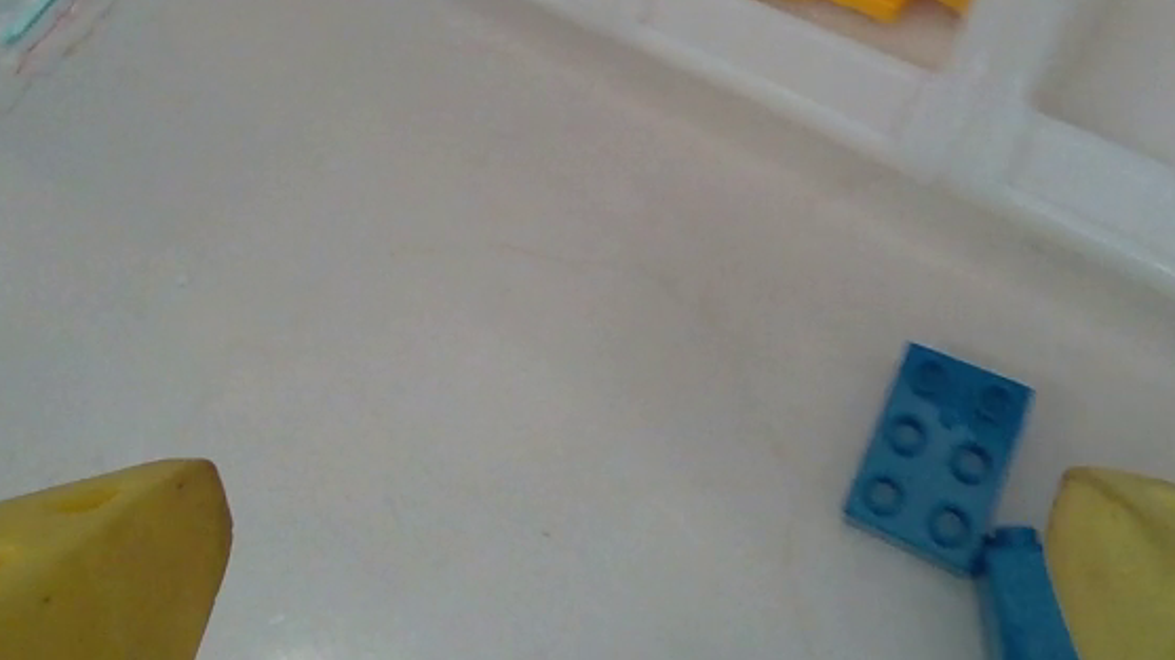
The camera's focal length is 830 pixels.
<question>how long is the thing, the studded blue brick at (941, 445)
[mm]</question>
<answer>48 mm.</answer>
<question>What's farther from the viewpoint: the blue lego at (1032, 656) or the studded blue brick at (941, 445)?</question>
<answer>The more distant is the studded blue brick.</answer>
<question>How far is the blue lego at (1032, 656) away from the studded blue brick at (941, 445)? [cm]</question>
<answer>My estimate is 4.8 cm.</answer>
